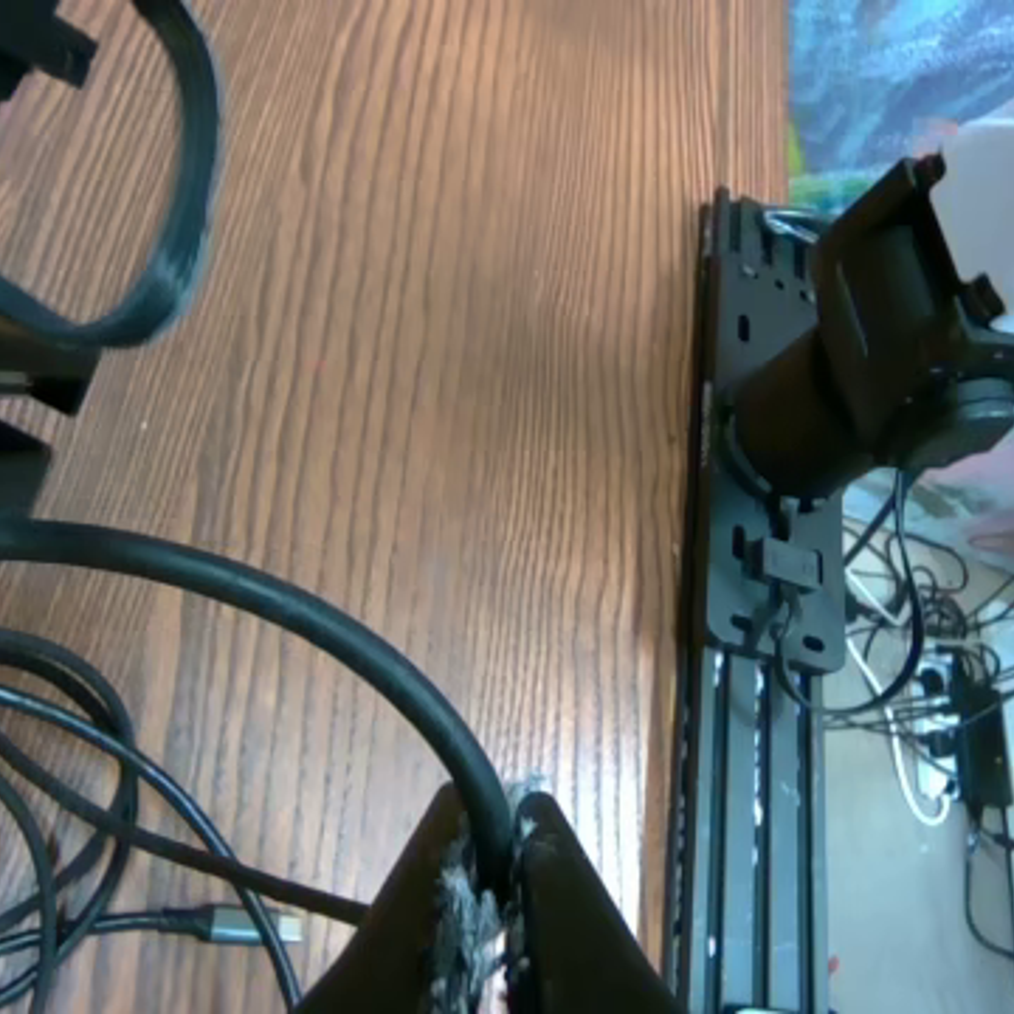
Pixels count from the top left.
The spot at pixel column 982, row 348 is 167 millimeters above the table.
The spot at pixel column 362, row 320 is 0 millimeters above the table.
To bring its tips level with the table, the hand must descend 228 millimeters.
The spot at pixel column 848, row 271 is 137 millimeters above the table.
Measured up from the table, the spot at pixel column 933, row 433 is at 136 millimeters.
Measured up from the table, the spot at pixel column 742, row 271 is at 28 millimeters.
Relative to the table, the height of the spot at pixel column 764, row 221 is 24 millimeters.
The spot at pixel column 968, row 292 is 171 millimeters above the table.
